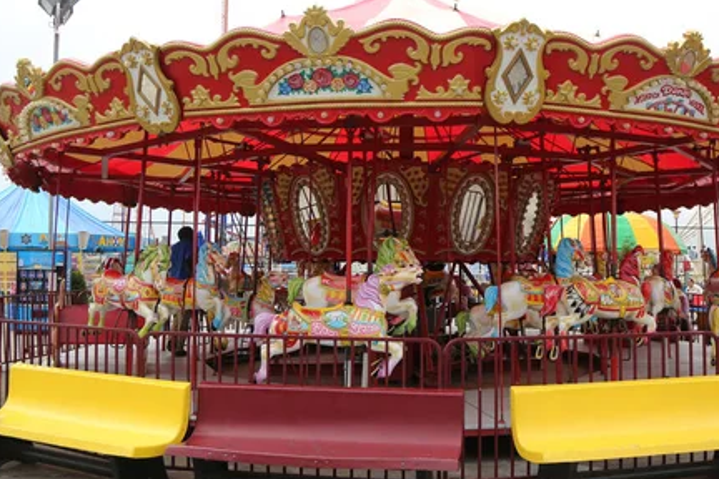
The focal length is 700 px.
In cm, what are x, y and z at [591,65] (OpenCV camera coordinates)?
(167, -125, 498)

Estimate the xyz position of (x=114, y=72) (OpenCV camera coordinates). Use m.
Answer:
(-1.91, -1.31, 5.52)

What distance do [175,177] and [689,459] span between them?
8431mm

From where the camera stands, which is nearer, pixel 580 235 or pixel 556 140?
pixel 556 140

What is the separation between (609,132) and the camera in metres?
6.64

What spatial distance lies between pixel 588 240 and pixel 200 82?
62.9ft

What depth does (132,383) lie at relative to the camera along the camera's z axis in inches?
188

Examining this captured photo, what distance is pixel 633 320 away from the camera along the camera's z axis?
23.1 feet

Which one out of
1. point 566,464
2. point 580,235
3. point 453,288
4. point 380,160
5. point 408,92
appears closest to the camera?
point 566,464

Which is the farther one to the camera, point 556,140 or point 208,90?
point 556,140

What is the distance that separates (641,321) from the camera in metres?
7.22

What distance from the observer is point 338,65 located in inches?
194

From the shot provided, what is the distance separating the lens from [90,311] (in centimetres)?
789

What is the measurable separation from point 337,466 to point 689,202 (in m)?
9.93

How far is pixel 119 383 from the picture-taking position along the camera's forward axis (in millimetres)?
4813

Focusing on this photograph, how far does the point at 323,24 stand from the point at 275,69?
53 cm

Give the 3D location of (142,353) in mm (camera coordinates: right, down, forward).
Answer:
(-1636, 857, 5374)

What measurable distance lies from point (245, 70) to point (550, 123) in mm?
2888

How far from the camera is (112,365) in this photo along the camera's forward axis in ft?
24.7

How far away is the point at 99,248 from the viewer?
21911 mm

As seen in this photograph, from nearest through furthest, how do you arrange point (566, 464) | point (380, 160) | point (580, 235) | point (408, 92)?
point (566, 464), point (408, 92), point (380, 160), point (580, 235)

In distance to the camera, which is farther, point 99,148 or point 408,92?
point 99,148

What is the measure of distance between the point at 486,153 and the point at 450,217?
57.7 inches
